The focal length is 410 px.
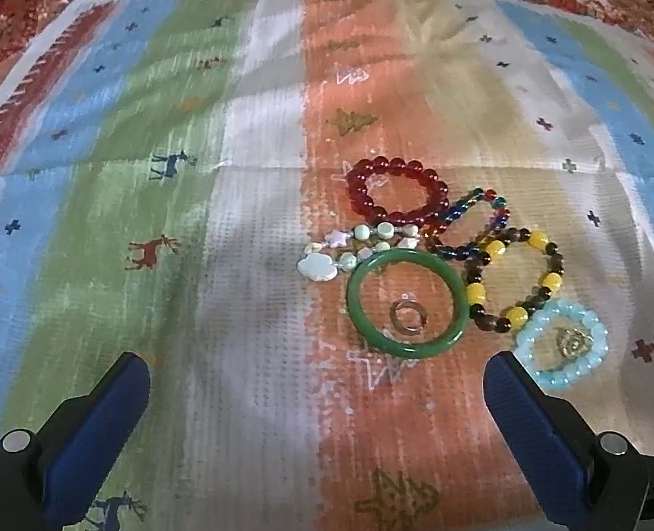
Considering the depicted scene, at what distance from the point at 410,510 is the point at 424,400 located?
0.061 metres

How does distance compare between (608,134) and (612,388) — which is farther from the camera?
(608,134)

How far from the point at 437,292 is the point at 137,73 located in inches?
14.40

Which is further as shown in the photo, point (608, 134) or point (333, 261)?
point (608, 134)

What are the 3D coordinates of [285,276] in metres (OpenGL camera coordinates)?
(-0.025, -0.007, -0.246)

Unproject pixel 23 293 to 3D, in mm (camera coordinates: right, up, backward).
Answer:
(-207, -22, -225)

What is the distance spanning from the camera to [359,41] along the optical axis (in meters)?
0.410

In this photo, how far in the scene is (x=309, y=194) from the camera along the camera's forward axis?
28.5cm

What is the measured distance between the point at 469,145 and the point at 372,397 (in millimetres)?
225

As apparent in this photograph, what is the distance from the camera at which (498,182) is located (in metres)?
0.300

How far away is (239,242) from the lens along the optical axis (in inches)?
10.13

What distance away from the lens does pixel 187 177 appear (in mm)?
286

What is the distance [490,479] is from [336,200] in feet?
0.670

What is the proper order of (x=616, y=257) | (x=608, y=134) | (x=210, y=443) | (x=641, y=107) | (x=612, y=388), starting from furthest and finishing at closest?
(x=641, y=107), (x=608, y=134), (x=616, y=257), (x=612, y=388), (x=210, y=443)

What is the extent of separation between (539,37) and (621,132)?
21.9 centimetres

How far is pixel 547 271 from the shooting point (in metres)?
0.258

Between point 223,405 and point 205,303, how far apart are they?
63 mm

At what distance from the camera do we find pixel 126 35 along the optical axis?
0.420 m

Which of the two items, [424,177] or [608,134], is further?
[608,134]

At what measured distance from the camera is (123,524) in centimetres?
15.5

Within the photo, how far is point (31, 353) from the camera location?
0.203m

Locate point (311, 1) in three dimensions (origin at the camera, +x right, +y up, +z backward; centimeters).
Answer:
(-1.8, 34.9, -46.2)

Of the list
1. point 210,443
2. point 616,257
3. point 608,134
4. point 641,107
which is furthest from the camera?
point 641,107
